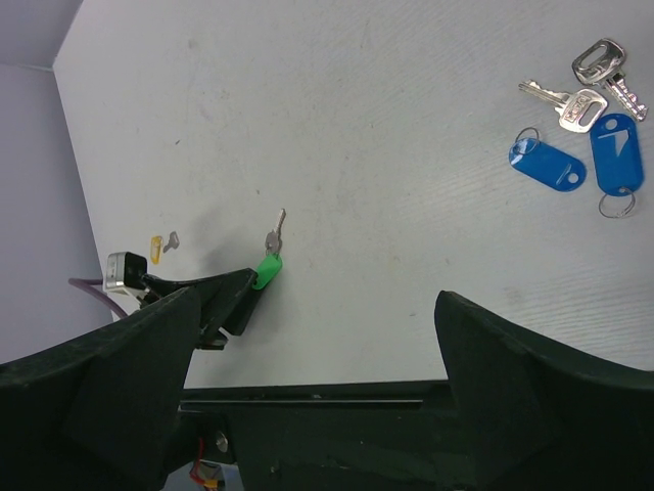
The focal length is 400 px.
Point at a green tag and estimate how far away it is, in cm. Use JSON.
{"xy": [271, 265], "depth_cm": 44.1}
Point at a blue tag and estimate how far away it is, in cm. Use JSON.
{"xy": [614, 137], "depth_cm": 23.1}
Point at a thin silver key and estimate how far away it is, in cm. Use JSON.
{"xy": [273, 239], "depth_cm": 44.1}
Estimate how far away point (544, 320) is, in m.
0.271
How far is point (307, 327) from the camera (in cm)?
42.6
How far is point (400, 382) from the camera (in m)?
0.357
